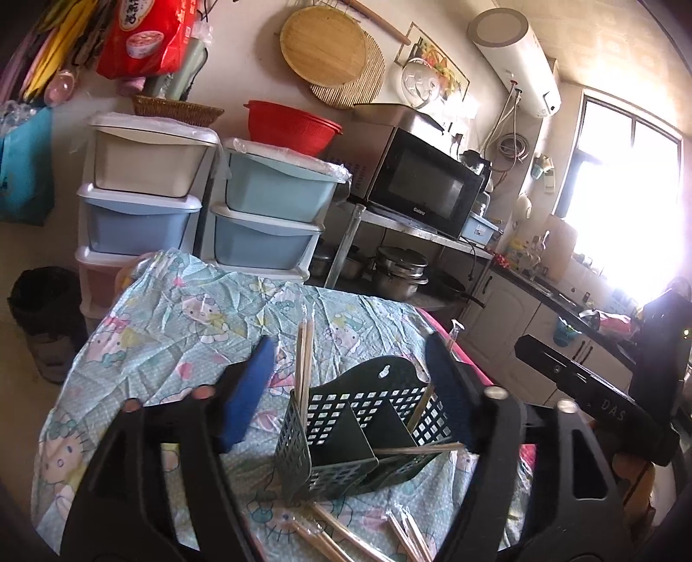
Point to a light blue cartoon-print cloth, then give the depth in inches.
(x=181, y=311), 15.4 inches
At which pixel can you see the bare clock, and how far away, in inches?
not found
